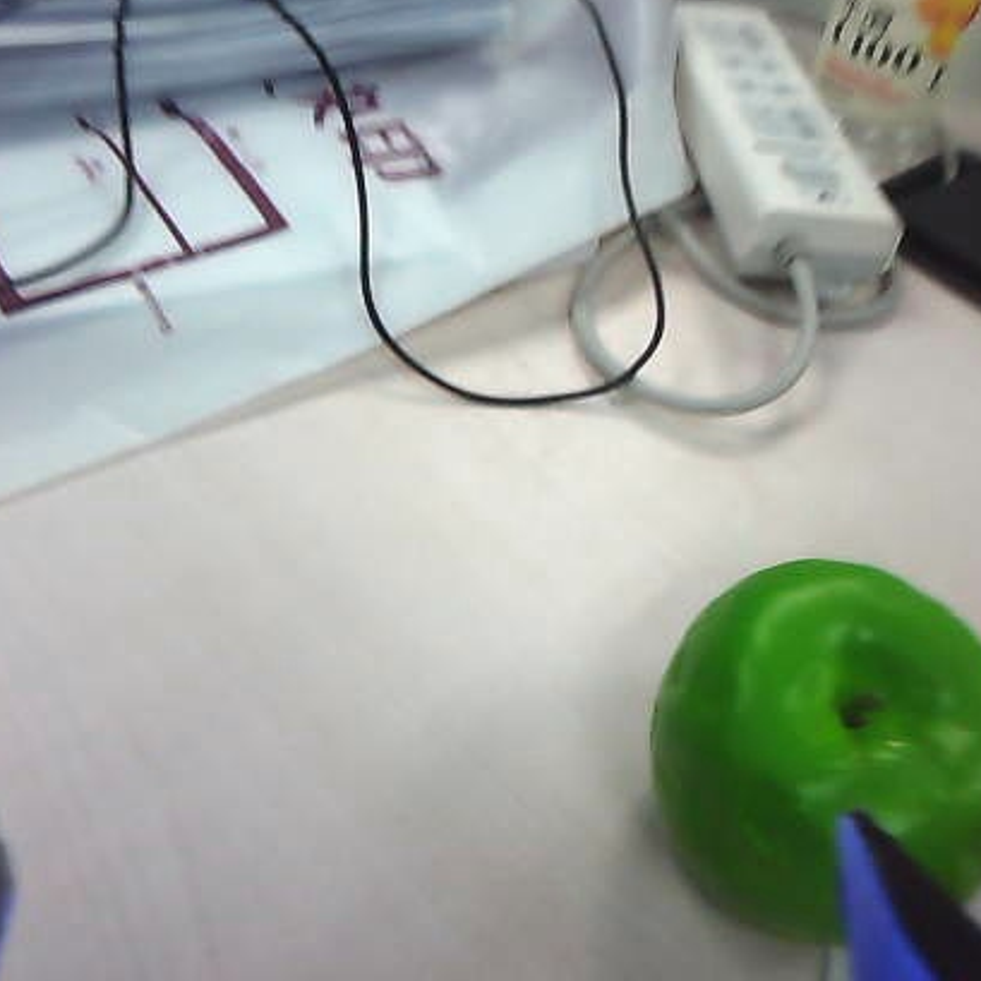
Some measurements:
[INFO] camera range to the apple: 8 inches
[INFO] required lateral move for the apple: right
